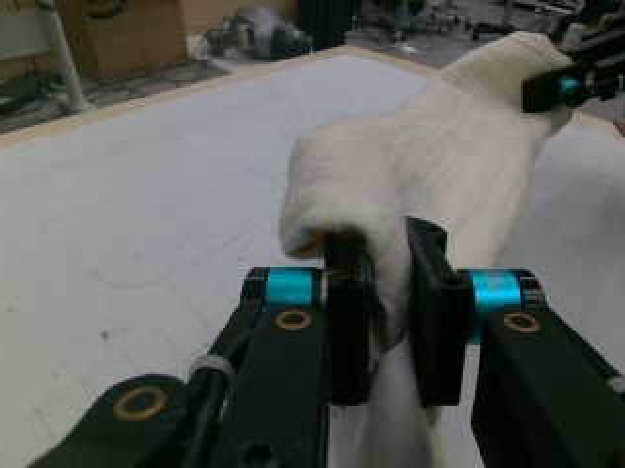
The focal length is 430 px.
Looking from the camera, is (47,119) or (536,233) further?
(47,119)

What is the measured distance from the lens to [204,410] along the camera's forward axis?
5.8 cm

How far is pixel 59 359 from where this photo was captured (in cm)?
21.2

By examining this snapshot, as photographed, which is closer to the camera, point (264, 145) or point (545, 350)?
point (545, 350)

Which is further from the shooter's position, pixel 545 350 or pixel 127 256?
pixel 127 256

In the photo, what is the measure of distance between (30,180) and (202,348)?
21.9cm

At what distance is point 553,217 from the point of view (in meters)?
0.32

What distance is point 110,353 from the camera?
215mm

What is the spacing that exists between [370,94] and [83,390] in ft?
1.39

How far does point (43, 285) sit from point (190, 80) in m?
2.24

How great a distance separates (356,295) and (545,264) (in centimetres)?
24.7

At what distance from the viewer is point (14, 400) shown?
19.6cm

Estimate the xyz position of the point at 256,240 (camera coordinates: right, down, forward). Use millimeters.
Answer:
(-36, 4, 286)

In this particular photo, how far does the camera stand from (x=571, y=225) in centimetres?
31.1

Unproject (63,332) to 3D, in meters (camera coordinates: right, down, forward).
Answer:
(-0.127, 0.051, 0.225)

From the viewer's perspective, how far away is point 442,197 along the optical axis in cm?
16.6

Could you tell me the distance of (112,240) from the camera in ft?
0.93
